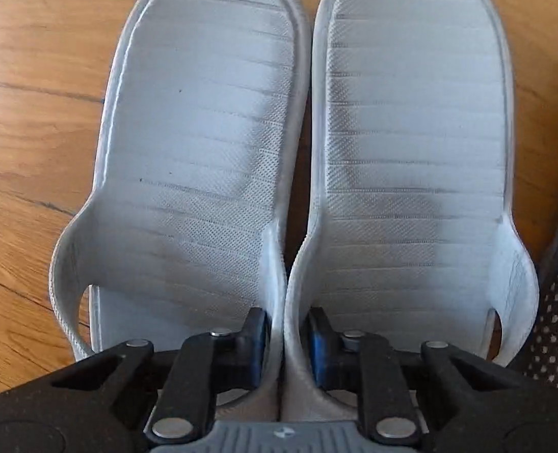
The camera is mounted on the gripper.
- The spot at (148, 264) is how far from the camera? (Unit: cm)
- 16.6 cm.
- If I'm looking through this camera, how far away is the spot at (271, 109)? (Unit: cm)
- 16.1 cm.
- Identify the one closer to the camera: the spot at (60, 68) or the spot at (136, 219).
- The spot at (136, 219).
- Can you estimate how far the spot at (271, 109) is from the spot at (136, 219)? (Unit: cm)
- 7.7 cm.
